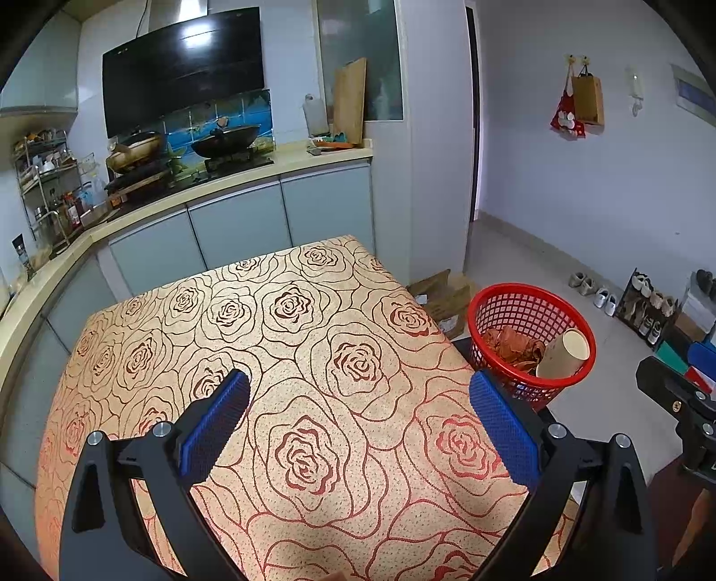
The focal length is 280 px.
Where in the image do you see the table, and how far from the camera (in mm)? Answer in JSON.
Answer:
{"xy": [286, 348], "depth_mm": 325}

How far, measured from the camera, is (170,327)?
14.37 inches

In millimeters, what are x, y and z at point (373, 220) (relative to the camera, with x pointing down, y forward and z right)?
(-345, 1203, 73)

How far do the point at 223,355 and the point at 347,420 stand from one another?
183 mm

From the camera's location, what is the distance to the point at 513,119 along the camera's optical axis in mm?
1520

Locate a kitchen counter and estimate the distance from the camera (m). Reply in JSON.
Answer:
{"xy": [232, 181], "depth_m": 0.848}

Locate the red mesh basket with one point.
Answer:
(532, 297)

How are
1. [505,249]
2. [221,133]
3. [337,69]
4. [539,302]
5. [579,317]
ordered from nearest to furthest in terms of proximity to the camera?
[579,317]
[539,302]
[221,133]
[337,69]
[505,249]

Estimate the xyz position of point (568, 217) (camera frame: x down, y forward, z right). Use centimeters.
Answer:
(-56.5, 146.9, 150.0)

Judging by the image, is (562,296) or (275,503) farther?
(562,296)

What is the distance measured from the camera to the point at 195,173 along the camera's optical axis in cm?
103.1

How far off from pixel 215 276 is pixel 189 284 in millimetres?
56

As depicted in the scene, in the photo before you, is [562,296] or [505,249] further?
[505,249]

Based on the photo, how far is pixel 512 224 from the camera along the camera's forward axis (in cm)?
198.4

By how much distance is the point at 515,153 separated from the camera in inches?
65.41

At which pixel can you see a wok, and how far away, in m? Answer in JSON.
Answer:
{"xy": [226, 141], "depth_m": 0.865}

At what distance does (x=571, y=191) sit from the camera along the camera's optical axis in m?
1.370

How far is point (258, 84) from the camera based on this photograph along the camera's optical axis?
0.992 metres

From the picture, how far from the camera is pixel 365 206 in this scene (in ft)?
3.772

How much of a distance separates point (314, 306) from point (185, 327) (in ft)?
0.684

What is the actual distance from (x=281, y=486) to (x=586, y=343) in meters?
0.406
